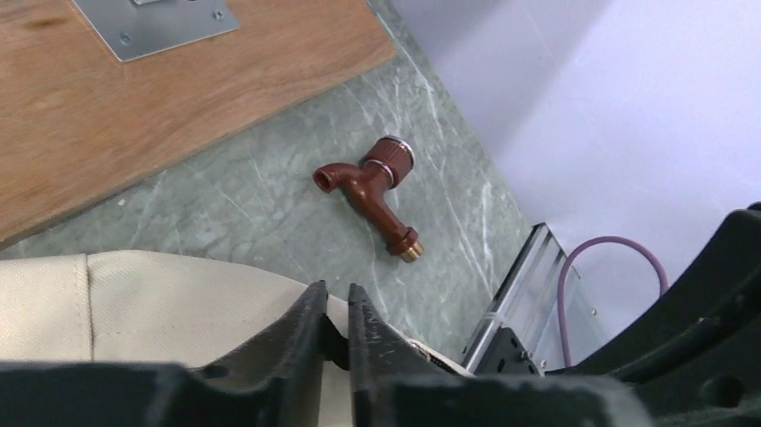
What's the along-axis gap between the gripper tips and the brown tap at (369, 190) in inches? Leave out the unit.
7
Where is the cream fabric at (132, 300) left-right relative to the gripper fingers, and how far in inches?
3 to the left
what sideways move puts the gripper in line with the board at (82, 110) in inches?
6 to the left
To grab the brown tap at (369, 190), do I steer left or right?
right
fingertips to the board at (82, 110), forward component along the gripper's pointing direction only in inches? Leave out the unit.
5
